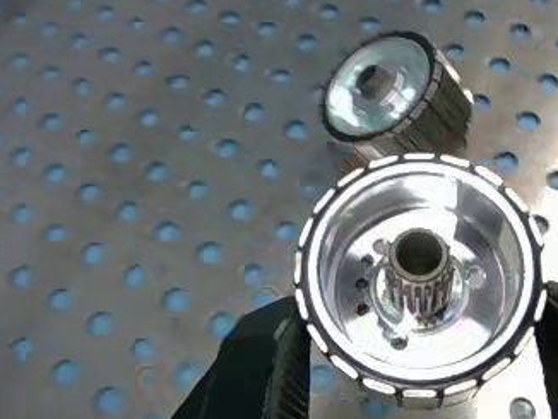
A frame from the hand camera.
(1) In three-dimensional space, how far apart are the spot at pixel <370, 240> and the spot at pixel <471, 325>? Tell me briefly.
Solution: Approximately 0.021 meters.
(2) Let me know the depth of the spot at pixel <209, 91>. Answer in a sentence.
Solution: I'd say 0.218 meters.
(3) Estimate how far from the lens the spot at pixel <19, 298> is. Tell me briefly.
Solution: Close to 0.196 meters.
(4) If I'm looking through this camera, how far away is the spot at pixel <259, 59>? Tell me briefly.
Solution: 0.219 meters or so.
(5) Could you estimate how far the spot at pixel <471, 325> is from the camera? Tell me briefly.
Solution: Roughly 0.099 meters.
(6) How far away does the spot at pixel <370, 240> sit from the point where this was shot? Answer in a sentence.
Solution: It's roughly 0.107 meters from the lens.
